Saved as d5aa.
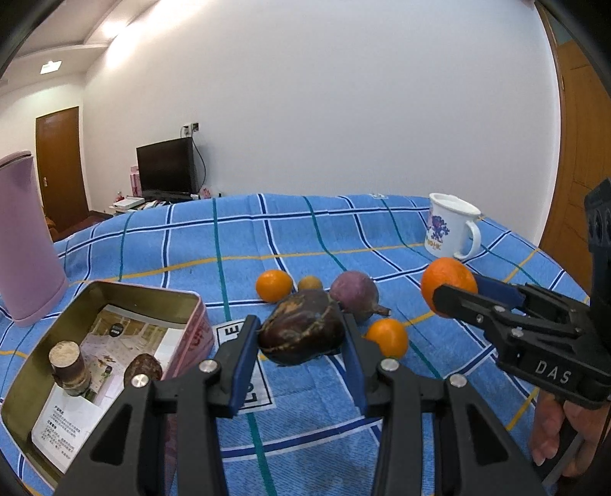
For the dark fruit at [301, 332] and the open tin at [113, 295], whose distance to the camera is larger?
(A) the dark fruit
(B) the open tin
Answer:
(B) the open tin
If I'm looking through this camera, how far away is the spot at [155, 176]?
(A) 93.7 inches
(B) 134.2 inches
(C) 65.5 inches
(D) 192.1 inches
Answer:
(C) 65.5 inches
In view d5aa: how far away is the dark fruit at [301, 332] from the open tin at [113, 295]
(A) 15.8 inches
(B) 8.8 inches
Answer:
(B) 8.8 inches
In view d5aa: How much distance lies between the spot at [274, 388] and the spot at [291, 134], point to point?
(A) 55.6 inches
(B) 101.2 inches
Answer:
(A) 55.6 inches
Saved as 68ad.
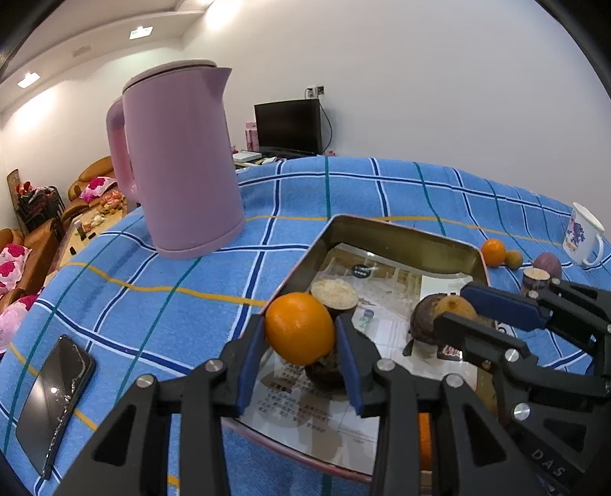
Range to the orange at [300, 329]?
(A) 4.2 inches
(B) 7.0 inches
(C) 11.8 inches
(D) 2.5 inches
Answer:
(A) 4.2 inches
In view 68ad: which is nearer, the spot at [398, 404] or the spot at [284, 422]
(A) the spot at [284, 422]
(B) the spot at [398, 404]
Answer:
(B) the spot at [398, 404]
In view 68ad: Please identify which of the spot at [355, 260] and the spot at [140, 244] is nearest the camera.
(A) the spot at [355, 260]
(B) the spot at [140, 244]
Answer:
(A) the spot at [355, 260]
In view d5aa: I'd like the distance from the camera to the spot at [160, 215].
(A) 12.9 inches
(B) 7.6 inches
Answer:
(A) 12.9 inches
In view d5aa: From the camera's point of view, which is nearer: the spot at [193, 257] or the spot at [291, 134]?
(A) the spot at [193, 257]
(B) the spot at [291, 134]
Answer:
(A) the spot at [193, 257]
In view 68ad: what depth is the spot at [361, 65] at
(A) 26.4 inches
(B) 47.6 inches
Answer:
(B) 47.6 inches
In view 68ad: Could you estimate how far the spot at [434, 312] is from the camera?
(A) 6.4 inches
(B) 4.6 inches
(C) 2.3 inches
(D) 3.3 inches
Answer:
(B) 4.6 inches
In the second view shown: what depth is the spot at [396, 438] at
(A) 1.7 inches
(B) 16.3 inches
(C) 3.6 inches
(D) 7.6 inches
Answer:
(A) 1.7 inches
